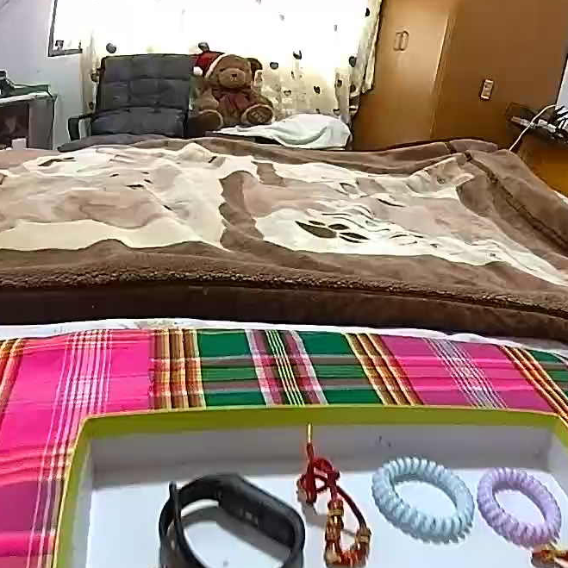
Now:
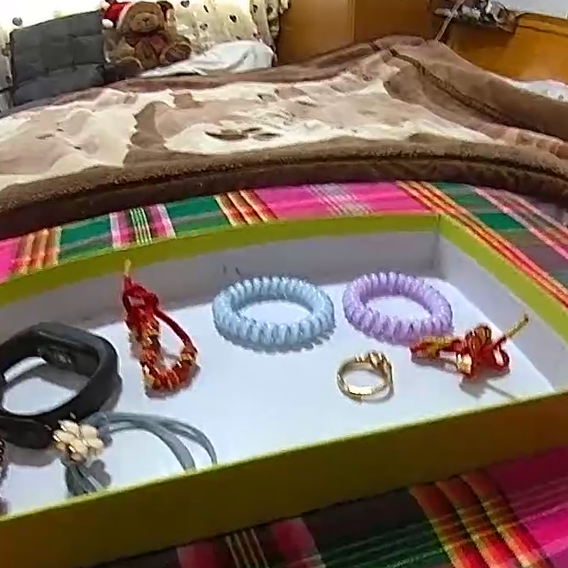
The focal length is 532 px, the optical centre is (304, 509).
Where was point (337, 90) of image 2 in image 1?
[412, 189]
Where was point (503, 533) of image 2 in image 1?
out of view
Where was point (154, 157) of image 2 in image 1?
[254, 245]
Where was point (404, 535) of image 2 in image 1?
out of view
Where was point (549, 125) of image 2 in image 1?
out of view
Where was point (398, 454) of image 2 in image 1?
out of view
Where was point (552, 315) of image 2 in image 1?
out of view
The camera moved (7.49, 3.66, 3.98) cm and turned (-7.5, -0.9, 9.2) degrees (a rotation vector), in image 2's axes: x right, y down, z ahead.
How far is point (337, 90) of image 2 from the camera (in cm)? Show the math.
Same point in image 1: (412, 189)
Lens distortion: too large to triangulate
Depth ≈ 108.0 cm
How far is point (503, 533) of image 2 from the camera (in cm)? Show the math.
Same point in image 1: out of view, so can't triangulate
Depth ≈ 16.1 cm
